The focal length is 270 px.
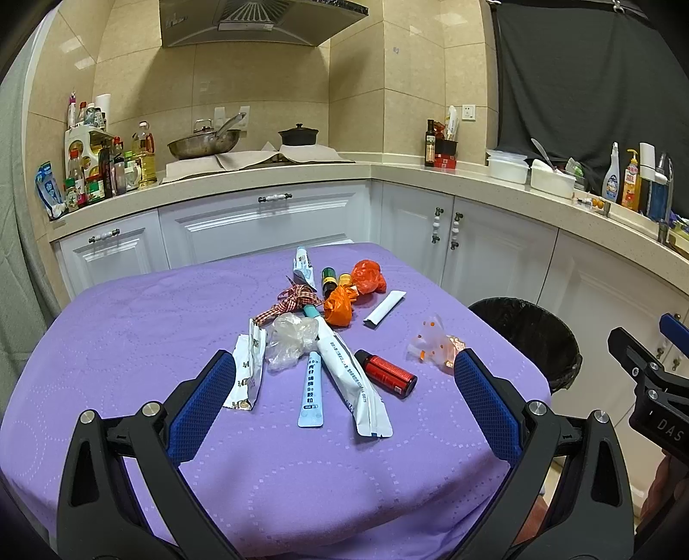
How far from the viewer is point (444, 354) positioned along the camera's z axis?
0.275 meters

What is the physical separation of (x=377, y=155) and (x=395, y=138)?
121 mm

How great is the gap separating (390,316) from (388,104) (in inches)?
41.49

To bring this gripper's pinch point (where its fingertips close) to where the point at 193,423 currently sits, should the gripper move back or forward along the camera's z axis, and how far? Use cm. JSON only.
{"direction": "back", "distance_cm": 6.2}

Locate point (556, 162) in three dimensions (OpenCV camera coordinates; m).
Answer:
(0.893, -0.496, 0.791)

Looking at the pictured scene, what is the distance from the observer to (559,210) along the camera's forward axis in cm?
45.4

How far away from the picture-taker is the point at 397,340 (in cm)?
32.6

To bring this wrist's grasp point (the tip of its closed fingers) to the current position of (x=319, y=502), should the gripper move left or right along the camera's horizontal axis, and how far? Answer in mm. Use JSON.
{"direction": "left", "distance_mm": 20}

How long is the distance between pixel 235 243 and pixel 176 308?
502 mm

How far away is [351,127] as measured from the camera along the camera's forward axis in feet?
4.022

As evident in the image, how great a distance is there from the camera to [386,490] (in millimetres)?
158

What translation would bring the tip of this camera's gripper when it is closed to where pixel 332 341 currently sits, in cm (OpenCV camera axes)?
(-1.6, 3.4, 15.6)

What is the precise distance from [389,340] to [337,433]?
144mm

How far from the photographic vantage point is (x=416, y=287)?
443 millimetres

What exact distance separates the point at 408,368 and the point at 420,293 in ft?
0.573

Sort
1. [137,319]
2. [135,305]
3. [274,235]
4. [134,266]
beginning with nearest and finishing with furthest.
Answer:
[137,319] → [135,305] → [134,266] → [274,235]

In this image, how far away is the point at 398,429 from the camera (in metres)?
0.211

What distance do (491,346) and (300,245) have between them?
0.796 m

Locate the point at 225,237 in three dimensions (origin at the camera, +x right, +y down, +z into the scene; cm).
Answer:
(-40.1, -13.8, 80.8)

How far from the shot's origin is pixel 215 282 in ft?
1.494

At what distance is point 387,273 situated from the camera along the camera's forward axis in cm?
49.2

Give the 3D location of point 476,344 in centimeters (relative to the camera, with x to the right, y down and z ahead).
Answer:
(16.9, 8.5, 31.0)

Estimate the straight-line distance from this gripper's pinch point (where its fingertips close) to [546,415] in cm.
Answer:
9.7

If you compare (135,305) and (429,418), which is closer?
(429,418)

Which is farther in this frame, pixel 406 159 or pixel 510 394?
pixel 406 159

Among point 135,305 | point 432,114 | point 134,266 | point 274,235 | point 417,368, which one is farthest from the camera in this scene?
point 432,114

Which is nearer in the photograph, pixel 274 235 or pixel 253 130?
pixel 274 235
